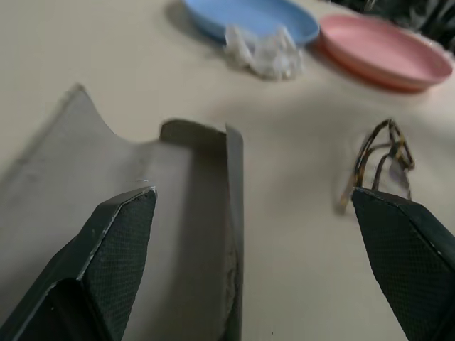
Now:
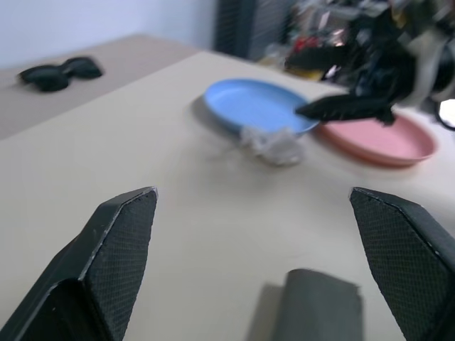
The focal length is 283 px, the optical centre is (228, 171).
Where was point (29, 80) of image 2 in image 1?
out of view
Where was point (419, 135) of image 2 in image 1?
[429, 59]
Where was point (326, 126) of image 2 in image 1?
[326, 37]
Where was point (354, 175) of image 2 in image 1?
[357, 95]
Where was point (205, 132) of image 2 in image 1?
[181, 37]
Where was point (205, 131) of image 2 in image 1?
[181, 36]
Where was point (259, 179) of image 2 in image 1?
[247, 92]
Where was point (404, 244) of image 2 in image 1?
on the gripper
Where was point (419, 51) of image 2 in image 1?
out of view
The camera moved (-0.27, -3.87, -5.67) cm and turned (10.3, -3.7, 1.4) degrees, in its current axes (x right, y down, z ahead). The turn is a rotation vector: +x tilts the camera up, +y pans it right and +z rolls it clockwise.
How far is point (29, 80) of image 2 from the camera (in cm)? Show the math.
Same point in image 1: out of view, so can't triangulate
Depth ≈ 44.3 cm
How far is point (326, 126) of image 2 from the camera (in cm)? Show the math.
Same point in image 1: (326, 37)
Lens distortion: small
With the camera's turn undone = (326, 37) rotated by (-10.3, 3.7, -1.4) degrees = (337, 90)
Shift in y = 90 - 126 = -36 px
Pixels from centre = 90 - 171 = -81 px
Depth = (focal length · move down - pixels from centre · move ahead) / shift = (283 · (-3.87) - (-81) · (-5.67)) / (-36) = (-1095.21 - 459.27) / (-36) = -1554.48 / (-36) = 43.2 cm
